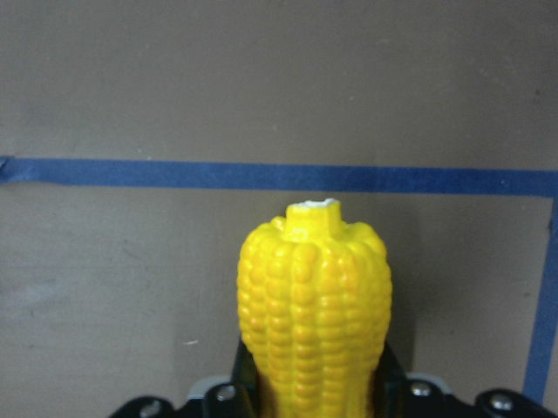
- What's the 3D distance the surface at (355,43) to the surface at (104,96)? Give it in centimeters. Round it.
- Around 9 cm
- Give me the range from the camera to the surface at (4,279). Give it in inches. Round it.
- Around 6 in
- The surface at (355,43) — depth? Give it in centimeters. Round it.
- Around 14 cm
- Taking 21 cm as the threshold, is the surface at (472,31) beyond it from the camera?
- No
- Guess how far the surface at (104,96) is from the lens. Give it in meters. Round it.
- Around 0.15 m
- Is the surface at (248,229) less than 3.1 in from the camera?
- No
